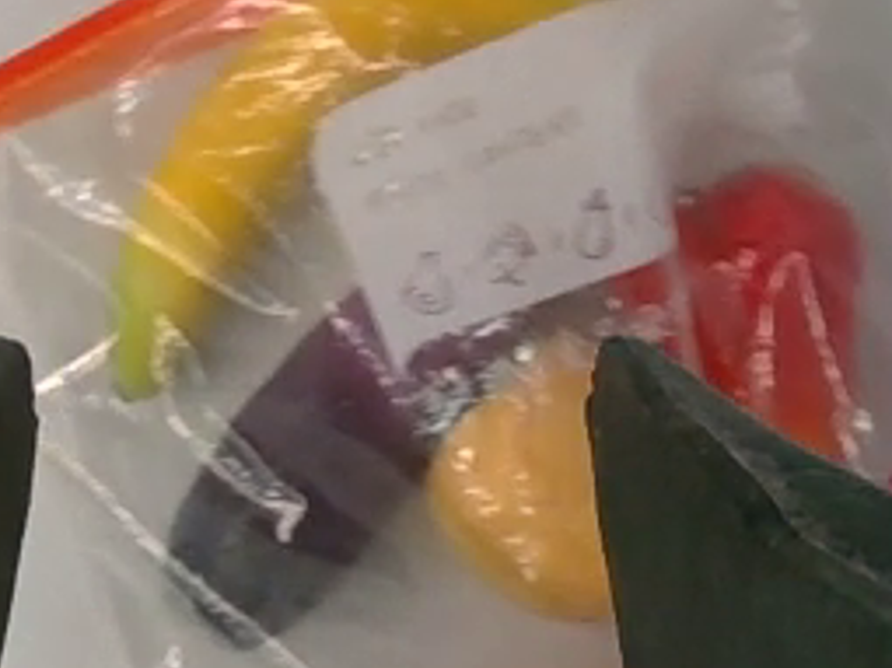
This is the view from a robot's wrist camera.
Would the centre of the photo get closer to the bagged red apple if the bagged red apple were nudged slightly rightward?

no

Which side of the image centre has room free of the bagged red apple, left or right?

left

